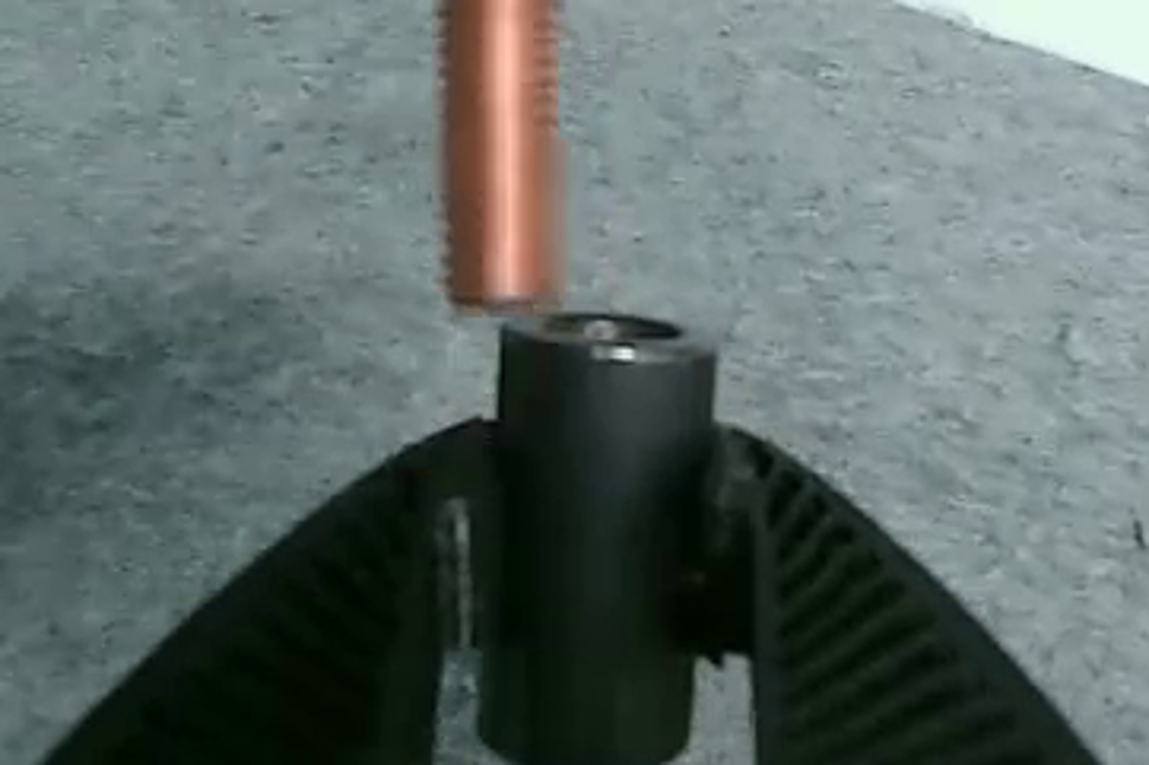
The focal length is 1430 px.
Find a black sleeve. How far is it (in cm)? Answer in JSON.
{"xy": [595, 528], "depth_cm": 11.9}
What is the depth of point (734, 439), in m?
0.128
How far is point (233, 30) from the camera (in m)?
0.432
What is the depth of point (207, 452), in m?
0.286
